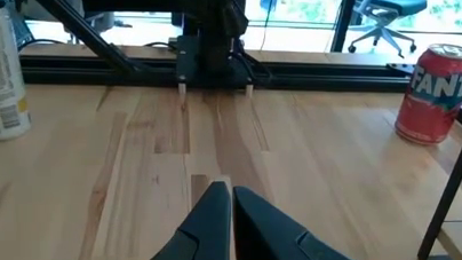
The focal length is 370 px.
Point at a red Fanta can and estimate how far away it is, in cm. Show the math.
Location: (444, 72)
Edge pixels: (416, 142), (455, 46)
Span in the image = √((455 − 416)² + (142 − 46)²) = 104 px
Real span ≈ 12.9 cm
Depth = focal length × real span / span in the image = 370 × 12.9 / 104 = 45.9 cm
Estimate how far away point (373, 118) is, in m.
0.551
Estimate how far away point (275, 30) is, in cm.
354.4
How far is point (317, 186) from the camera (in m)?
0.415
